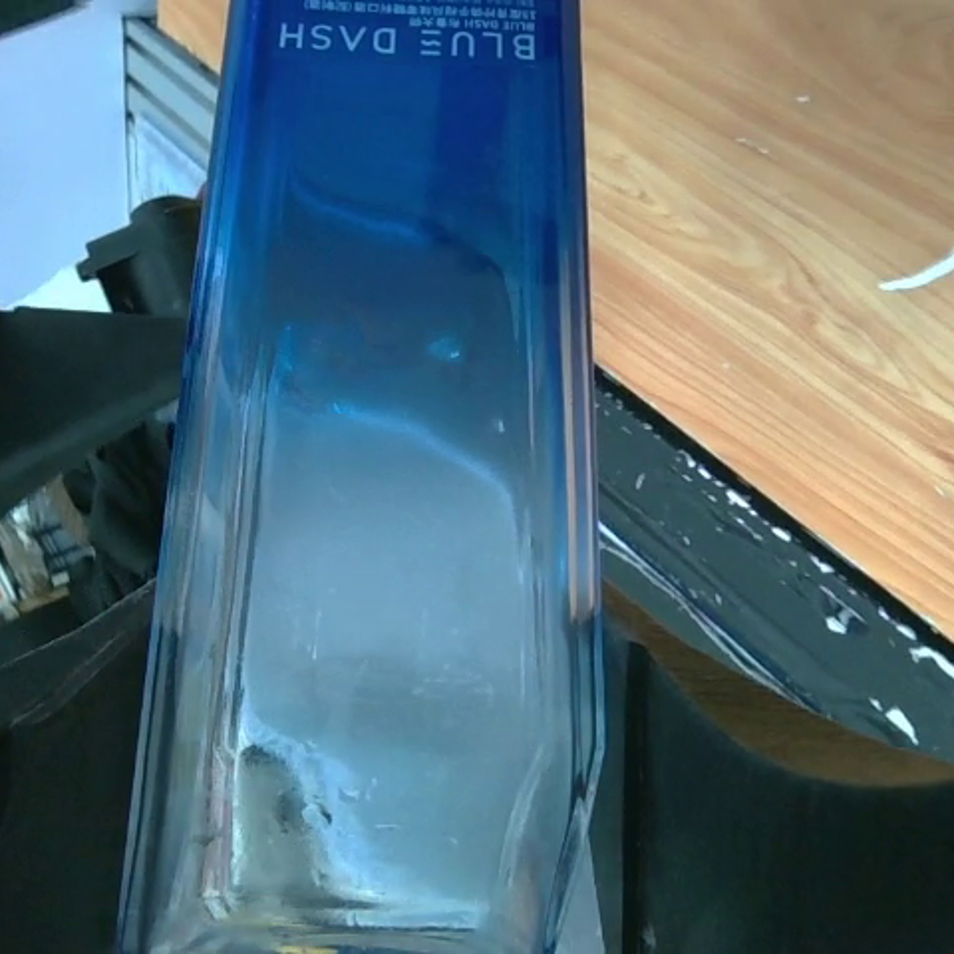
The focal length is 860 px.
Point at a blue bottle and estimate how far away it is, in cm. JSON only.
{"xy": [372, 724], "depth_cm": 10.7}
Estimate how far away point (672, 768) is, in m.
0.08
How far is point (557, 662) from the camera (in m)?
0.11
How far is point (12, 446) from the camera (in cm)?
20.1
